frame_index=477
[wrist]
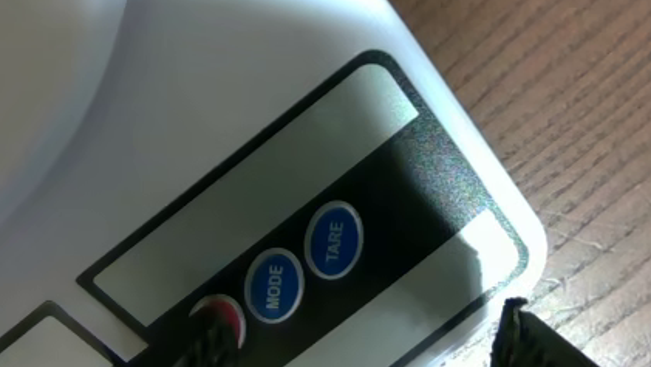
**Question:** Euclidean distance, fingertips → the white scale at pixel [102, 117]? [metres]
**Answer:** About 0.061 meters.

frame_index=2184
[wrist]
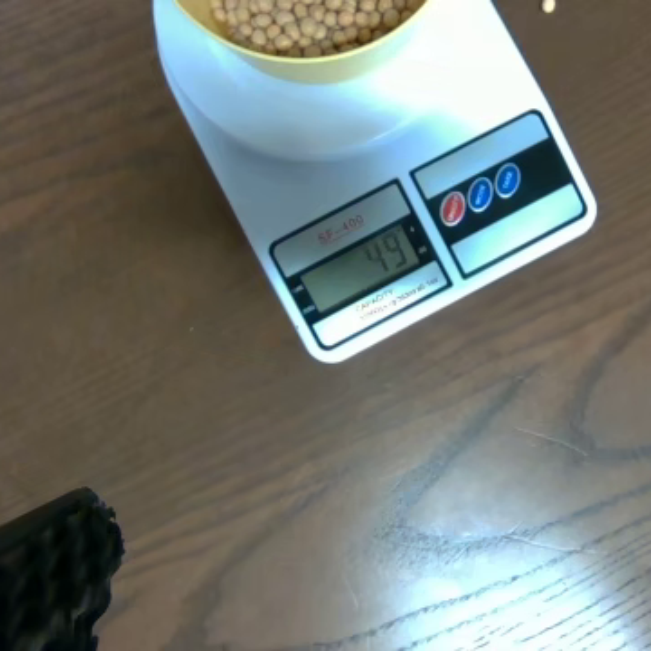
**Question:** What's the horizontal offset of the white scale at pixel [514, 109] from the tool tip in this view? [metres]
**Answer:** Right 0.052 meters.

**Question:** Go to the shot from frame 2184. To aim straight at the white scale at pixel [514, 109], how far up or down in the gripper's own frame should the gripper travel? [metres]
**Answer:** Up 0.043 meters.

